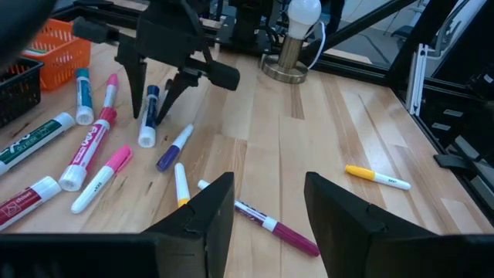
**Measuring sideways from the purple marker at [165, 161], which edge of the frame, right or left, could a ruler reach in the shortest distance?**
Left.

**Would the blue marker at [147, 141] have to move rightward in the picture to reach its centre?**
Yes.

